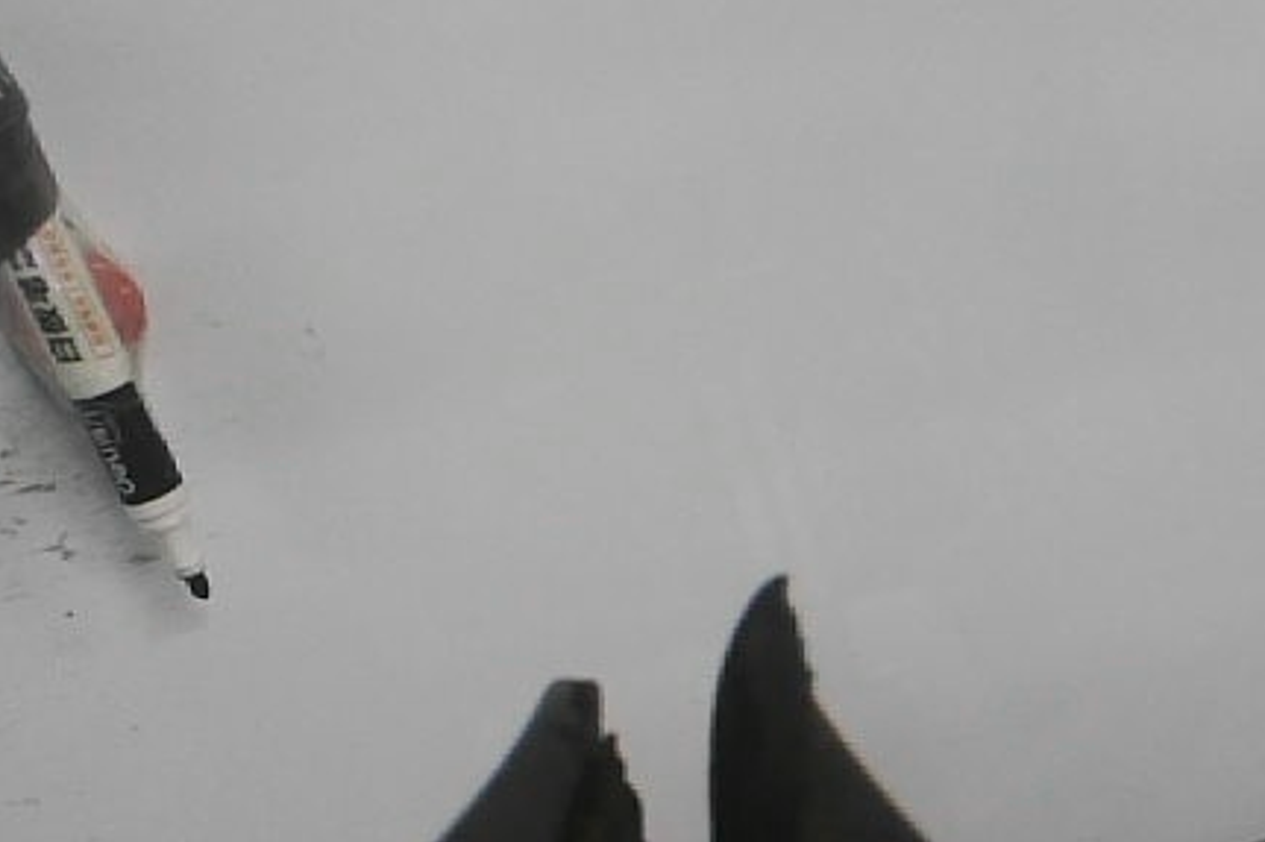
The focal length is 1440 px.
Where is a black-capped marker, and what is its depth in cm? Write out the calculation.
Location: (63, 280)
Edges: (16, 345), (127, 280)
Apparent size = sqrt((127 - 16)^2 + (345 - 280)^2) = 129 px
True size: about 2.8 cm
Distance = focal length * true size / apparent size = 1440 * 2.8 / 129 = 31.3 cm
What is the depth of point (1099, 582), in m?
0.46
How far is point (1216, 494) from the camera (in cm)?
45.9
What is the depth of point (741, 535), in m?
0.41
